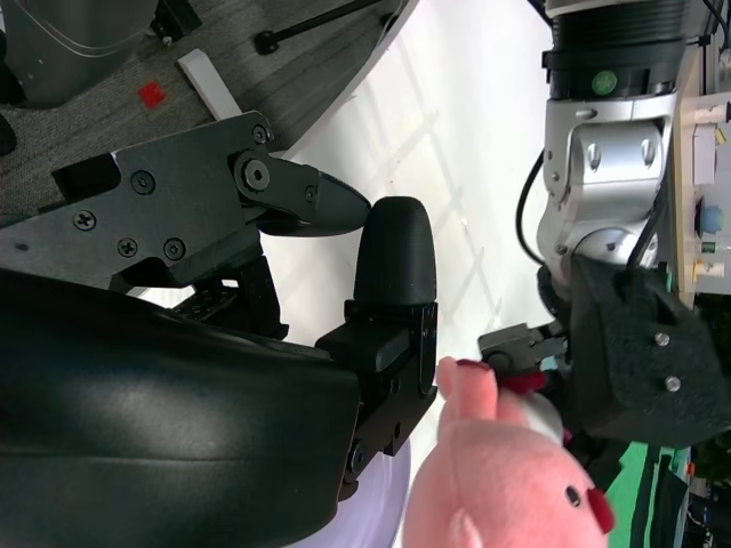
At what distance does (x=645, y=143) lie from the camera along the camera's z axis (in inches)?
9.09
